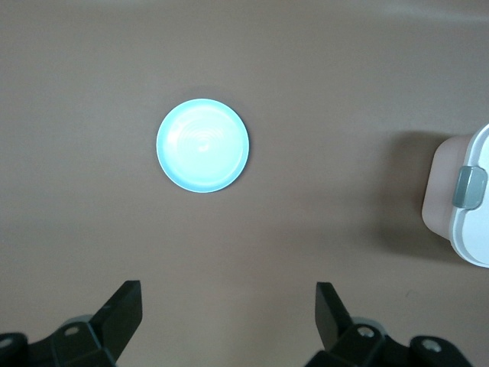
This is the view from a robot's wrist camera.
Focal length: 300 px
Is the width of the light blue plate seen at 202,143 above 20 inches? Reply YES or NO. NO.
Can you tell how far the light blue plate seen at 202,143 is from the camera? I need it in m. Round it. Roughly 0.60 metres.
